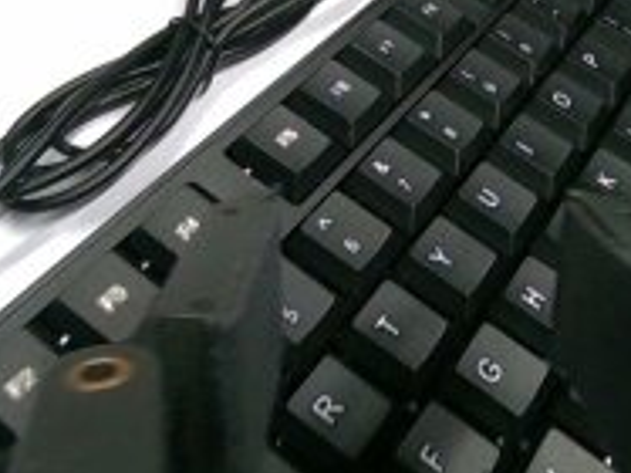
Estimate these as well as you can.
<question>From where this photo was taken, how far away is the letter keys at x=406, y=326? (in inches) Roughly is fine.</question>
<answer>5 in</answer>
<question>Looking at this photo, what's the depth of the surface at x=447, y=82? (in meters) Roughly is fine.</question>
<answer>0.17 m</answer>
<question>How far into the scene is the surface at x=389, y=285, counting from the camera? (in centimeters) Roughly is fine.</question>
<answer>14 cm</answer>
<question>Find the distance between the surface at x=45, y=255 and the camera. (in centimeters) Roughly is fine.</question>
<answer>16 cm</answer>
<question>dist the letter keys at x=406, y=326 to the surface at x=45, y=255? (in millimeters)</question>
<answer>77 mm</answer>
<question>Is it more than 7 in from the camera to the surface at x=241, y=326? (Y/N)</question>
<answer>N</answer>
